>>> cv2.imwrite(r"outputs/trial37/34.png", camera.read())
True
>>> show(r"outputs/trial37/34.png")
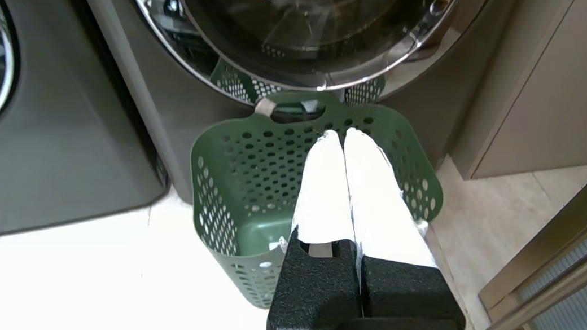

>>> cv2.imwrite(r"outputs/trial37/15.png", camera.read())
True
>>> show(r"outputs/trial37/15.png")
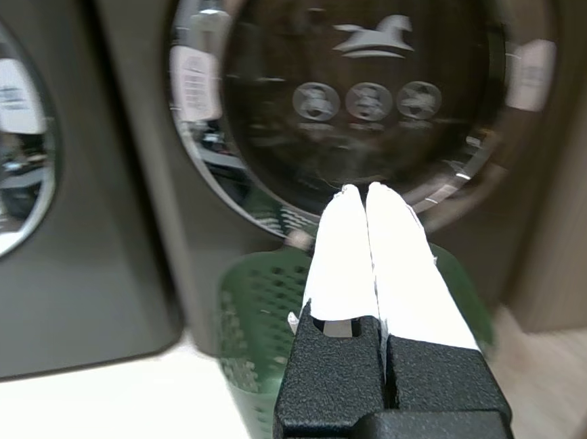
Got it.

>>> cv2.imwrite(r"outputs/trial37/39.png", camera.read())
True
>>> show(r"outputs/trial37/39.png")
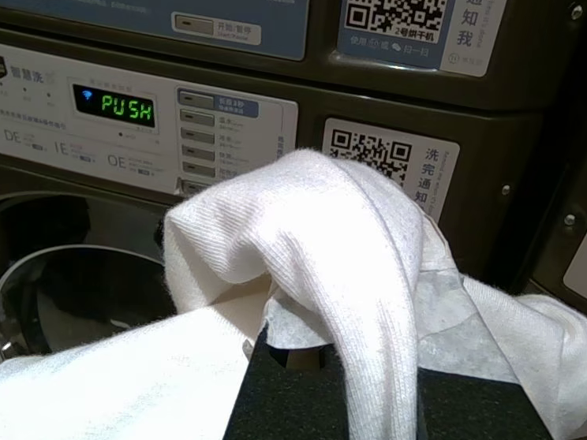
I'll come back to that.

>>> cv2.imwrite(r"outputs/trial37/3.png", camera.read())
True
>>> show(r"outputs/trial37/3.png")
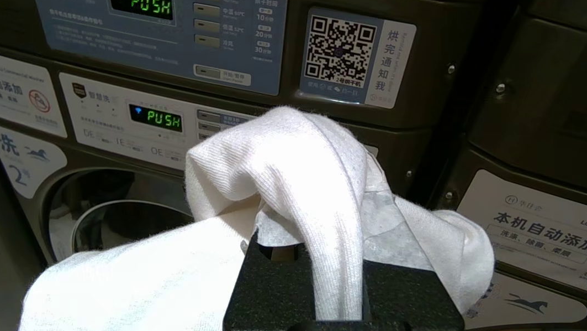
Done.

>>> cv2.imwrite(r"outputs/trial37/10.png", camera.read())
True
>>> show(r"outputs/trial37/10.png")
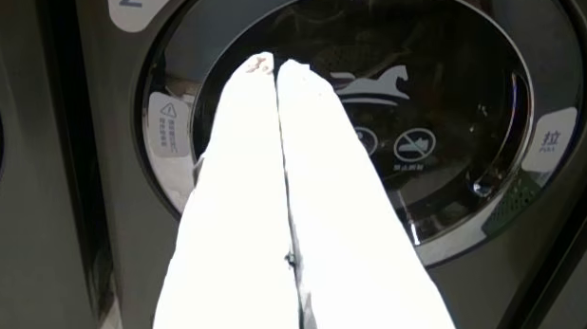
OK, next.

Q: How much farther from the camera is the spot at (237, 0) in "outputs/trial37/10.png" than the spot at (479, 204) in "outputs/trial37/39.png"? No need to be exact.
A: 10 in
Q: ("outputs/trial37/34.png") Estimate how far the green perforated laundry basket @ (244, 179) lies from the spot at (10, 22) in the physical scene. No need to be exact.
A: Approximately 17 in
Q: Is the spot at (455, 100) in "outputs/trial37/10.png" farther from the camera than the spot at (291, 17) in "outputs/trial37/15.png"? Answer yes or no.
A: Yes
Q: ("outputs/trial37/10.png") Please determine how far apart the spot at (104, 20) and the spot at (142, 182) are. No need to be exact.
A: Approximately 10 in
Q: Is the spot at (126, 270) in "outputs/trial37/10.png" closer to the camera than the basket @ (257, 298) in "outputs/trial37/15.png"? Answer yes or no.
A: No
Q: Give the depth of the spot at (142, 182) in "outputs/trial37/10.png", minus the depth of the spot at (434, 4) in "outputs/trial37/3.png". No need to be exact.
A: 21 in
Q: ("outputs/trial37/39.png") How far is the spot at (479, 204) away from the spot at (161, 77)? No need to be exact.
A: Approximately 10 in
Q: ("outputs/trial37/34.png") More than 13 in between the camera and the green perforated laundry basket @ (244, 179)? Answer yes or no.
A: Yes
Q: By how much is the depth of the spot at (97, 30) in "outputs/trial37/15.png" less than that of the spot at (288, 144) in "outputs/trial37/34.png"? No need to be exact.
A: 5 in
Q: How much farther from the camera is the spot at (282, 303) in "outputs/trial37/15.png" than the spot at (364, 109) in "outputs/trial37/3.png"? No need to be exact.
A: 16 in
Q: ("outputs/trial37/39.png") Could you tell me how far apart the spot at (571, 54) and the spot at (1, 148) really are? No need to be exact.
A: Approximately 19 in
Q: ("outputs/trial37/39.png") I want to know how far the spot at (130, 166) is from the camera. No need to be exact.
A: Approximately 17 in
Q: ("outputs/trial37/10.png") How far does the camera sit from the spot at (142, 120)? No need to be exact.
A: Approximately 30 in
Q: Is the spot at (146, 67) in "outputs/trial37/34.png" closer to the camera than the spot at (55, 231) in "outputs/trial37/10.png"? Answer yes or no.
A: Yes
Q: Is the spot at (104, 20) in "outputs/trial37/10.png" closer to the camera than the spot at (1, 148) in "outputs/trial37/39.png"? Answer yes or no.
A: No
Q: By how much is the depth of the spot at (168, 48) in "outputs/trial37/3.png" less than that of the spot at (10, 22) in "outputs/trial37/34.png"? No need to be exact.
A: 6 in
